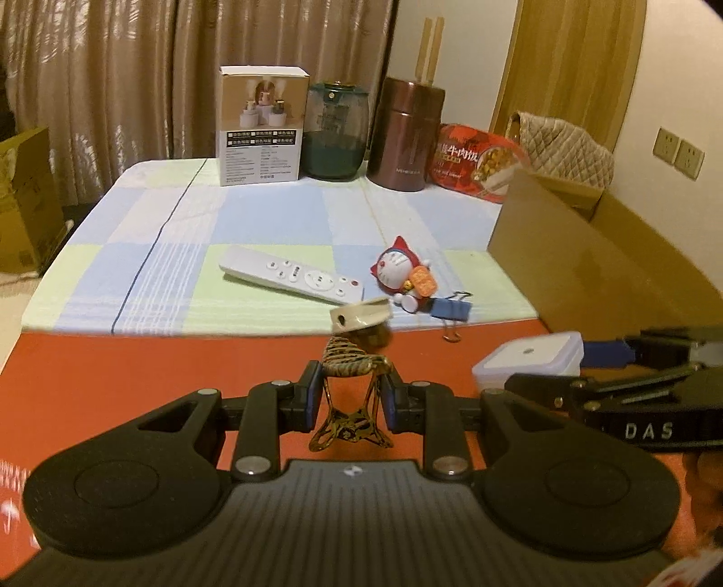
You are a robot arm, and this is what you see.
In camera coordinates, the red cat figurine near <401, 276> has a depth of 330 mm.
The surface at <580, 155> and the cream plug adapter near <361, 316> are 799 mm apart.
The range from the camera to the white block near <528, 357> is 178 mm.
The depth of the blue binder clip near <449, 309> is 327 mm.
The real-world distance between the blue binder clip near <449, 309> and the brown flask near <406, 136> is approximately 334 mm.
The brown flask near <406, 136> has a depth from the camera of 518 mm.
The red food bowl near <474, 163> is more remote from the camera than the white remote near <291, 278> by 264 mm.
